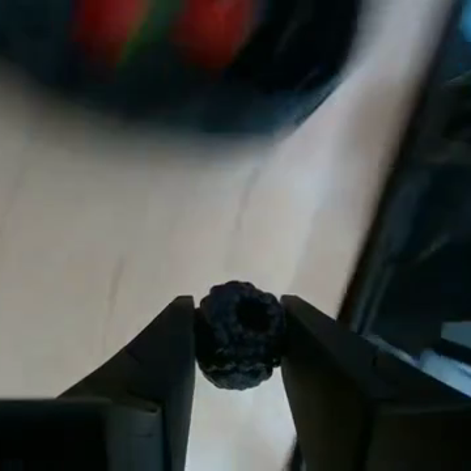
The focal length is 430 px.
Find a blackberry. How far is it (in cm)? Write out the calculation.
Location: (240, 315)
Edge pixels: (240, 283), (240, 389)
Size in the image = 389 - 283 = 106 px
Physical size ≈ 2.4 cm
Distance = focal length · physical size / size in the image = 430 · 2.4 / 106 = 9.7 cm
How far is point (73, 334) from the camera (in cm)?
18.5
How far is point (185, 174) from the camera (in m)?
0.196
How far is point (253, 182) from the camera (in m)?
0.218
